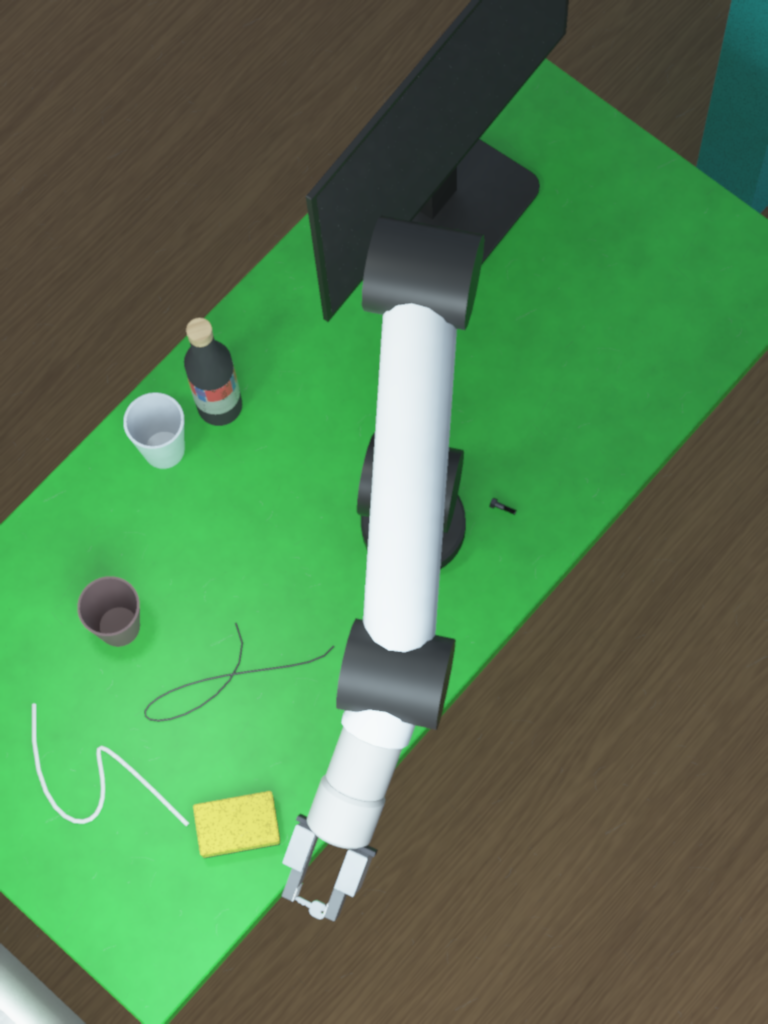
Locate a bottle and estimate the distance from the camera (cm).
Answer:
[211,376], 257.4 cm

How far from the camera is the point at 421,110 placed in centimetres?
247.5

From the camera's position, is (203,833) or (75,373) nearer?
(203,833)

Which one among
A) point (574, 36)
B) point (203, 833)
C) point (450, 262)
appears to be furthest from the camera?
point (574, 36)

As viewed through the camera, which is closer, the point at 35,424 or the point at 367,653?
the point at 367,653

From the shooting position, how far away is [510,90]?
2717mm

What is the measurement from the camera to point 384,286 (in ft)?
7.064

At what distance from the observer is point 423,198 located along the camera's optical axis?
2.674 metres

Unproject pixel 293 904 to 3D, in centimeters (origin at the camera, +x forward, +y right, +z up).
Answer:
(321.0, -13.9, -60.3)

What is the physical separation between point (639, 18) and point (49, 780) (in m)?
1.893

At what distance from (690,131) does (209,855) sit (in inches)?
68.37

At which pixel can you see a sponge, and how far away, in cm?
(236, 824), 250.6 cm

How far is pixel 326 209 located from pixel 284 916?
4.137 feet

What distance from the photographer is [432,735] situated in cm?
329.4

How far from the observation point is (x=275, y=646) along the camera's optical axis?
2.607m

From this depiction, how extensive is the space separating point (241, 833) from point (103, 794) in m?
0.181

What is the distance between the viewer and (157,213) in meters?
3.628

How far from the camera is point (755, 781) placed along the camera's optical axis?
3.251m

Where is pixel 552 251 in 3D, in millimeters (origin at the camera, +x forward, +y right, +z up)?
(2782, 224, 347)
